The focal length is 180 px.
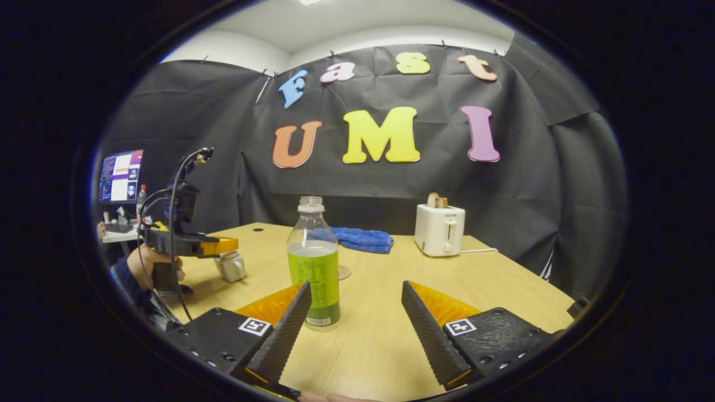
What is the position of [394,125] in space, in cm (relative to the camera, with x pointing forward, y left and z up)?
(73.9, -15.8, 42.2)

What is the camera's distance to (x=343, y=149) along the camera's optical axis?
2.715 ft

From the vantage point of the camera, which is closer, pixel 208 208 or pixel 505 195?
pixel 505 195

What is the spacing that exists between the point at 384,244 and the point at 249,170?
1.038 meters

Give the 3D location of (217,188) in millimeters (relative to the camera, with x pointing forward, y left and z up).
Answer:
(892, 945, 130)

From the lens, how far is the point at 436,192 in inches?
26.85

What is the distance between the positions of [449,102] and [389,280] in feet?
2.883

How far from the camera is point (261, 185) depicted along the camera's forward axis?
990 mm

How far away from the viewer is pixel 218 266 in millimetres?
279

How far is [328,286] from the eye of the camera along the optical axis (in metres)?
0.189

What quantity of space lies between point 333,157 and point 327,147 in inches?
3.00

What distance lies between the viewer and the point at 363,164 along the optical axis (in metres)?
0.792

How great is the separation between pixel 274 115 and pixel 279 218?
33.16 inches

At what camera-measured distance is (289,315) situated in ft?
0.267

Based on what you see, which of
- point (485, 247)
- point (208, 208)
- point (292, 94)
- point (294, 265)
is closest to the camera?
point (294, 265)

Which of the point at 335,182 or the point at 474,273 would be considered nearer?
the point at 474,273

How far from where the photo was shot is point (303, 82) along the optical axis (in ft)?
3.120

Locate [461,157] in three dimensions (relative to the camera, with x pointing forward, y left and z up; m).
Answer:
(0.622, -0.418, 0.224)

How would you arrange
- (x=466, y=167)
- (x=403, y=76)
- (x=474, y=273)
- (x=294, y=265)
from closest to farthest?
(x=294, y=265) < (x=474, y=273) < (x=466, y=167) < (x=403, y=76)

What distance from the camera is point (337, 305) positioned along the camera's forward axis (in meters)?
0.205

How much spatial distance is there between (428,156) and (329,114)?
605mm

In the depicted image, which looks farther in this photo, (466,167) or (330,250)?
(466,167)

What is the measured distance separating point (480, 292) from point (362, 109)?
0.966 m
